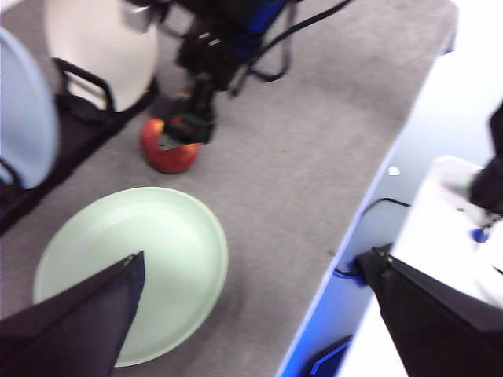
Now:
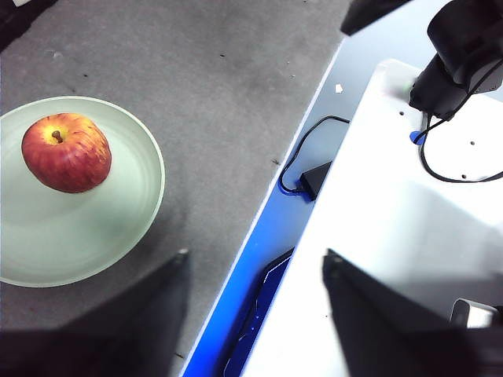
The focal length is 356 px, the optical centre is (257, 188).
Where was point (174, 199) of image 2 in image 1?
[232, 285]
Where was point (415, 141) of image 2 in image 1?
[477, 238]
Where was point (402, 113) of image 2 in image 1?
[461, 210]
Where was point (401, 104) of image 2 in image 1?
[460, 201]
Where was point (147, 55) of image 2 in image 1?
[218, 151]
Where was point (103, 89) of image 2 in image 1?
[178, 181]
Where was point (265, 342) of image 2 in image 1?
out of view
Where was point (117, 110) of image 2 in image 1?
[189, 199]
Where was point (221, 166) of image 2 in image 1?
[278, 254]
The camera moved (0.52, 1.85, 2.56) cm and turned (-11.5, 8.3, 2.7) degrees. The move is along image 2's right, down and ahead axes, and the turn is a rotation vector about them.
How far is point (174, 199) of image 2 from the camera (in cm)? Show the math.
Same point in image 1: (232, 285)
Lens distortion: small
With the camera's turn undone = (232, 285) rotated by (11.5, -8.3, -2.7) degrees = (184, 215)
Disparity in y = 215 - 199 = 16 px
Pixels from centre = 215 - 188 = 27 px
Depth = (focal length · move down - pixels from centre · move ahead) / disparity = (356 · 1.85 - 27 · 2.56) / 16 = (658.6 - 69.12) / 16 = 589.48 / 16 = 36.8 cm
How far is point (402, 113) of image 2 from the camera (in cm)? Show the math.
Same point in image 1: (461, 210)
Lens distortion: small
With the camera's turn undone = (461, 210) rotated by (11.5, -8.3, -2.7) degrees = (398, 131)
Disparity in y = 131 - 113 = 18 px
Pixels from centre = 131 - 188 = -57 px
Depth = (focal length · move down - pixels from centre · move ahead) / disparity = (356 · 1.85 - (-57) · 2.56) / 18 = (658.6 - (-145.92)) / 18 = 804.52 / 18 = 44.7 cm
